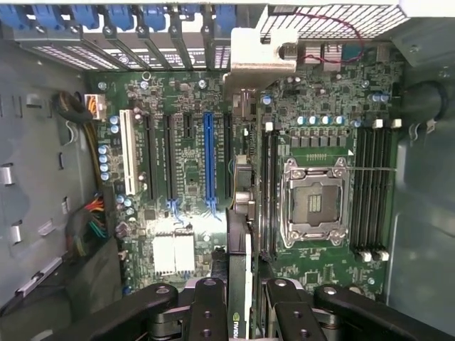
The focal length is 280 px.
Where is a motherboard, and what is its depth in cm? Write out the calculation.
Location: (316, 135)
Edge pixels: (117, 195), (392, 170)
Size in the image = √((392 - 117)² + (195 - 170)²) = 276 px
Actual size ≈ 30.0 cm
Distance = focal length × actual size / size in the image = 280 × 30.0 / 276 = 30.4 cm
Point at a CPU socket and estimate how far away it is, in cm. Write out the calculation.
Location: (313, 198)
Edge pixels: (314, 167), (314, 239)
Size in the image = 239 - 167 = 72 px
Actual size ≈ 8.3 cm
Distance = focal length × actual size / size in the image = 280 × 8.3 / 72 = 32.3 cm
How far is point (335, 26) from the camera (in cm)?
21.0
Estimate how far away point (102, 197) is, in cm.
27.8
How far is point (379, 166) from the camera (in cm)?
30.5
